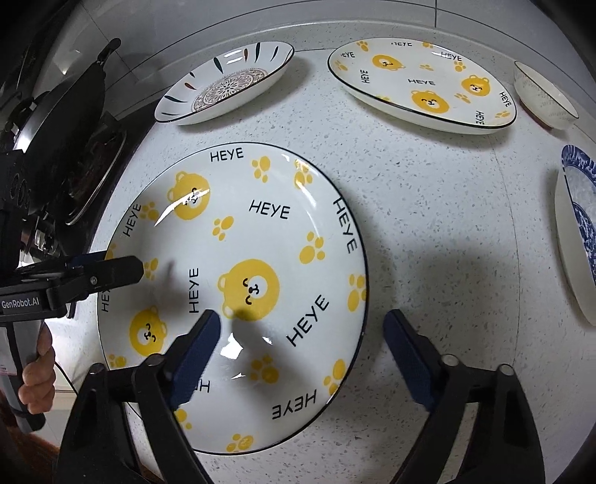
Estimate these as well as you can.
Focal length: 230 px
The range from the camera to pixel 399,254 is 12 cm.
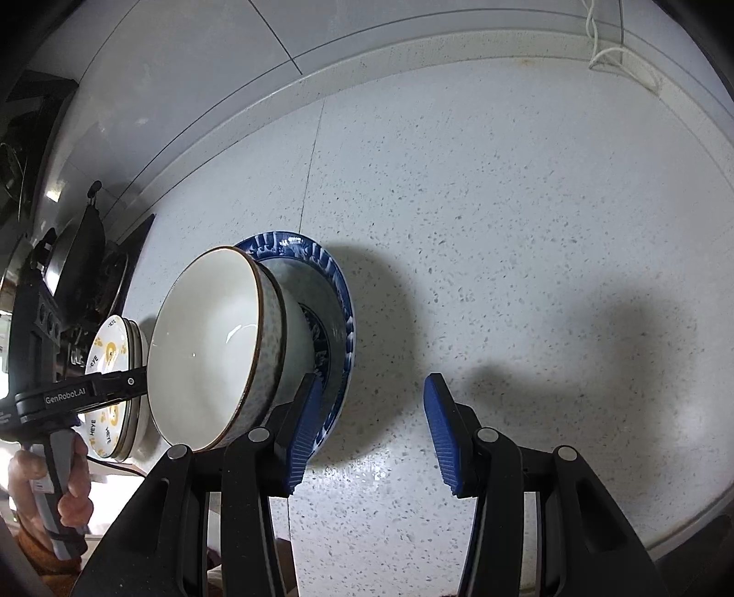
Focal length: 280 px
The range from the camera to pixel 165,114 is 32 cm.
